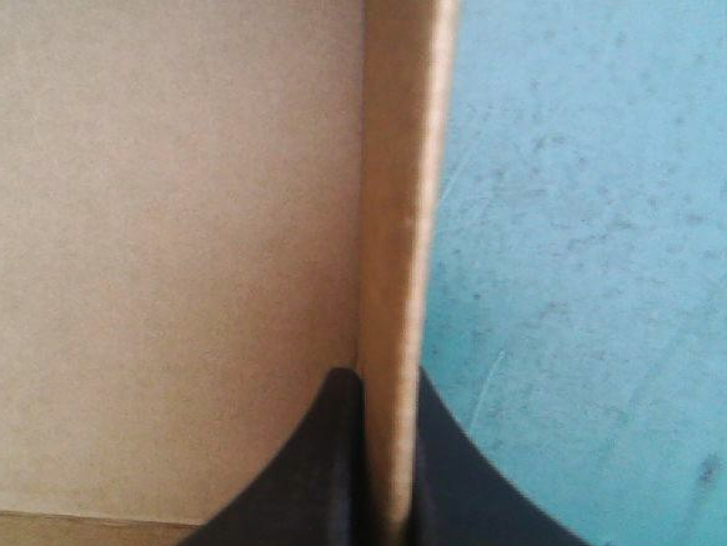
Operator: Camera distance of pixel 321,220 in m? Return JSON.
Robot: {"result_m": 0.163}
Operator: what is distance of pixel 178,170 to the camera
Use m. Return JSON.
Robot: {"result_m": 0.162}
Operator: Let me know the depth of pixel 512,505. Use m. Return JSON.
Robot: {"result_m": 0.076}
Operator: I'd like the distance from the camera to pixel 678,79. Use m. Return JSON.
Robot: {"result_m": 0.175}
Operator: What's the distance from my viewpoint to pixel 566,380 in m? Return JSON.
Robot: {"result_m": 0.184}
